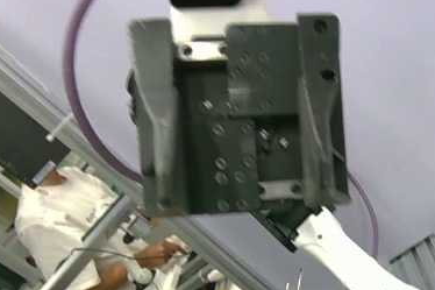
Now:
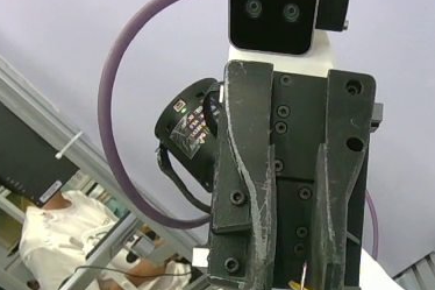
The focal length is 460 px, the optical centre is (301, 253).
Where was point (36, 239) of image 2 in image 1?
[31, 216]
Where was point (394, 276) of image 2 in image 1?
[393, 259]
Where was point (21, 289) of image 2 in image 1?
[20, 265]
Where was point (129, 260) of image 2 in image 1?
[126, 241]
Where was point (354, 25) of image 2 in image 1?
[354, 0]
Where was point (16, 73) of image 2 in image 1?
[3, 52]
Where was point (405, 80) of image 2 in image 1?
[407, 59]
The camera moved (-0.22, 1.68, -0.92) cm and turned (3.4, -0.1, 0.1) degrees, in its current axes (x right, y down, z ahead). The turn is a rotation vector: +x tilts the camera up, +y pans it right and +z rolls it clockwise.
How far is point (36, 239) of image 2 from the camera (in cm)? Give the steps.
Match in image 1: (31, 216)
Lens distortion: small
Corrected for the turn = (31, 216) rotated by (-3.4, 0.1, -0.1) degrees = (33, 244)
Parallax in y = 244 − 239 = 5 px, too small to triangulate
Estimated depth ≈ 133.1 cm
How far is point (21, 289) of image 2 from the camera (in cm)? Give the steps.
Match in image 1: (20, 265)
Lens distortion: small
Corrected for the turn = (20, 265) rotated by (-3.4, 0.1, -0.1) degrees = (20, 293)
Parallax in y = 293 − 289 = 4 px, too small to triangulate
Estimated depth ≈ 272.2 cm
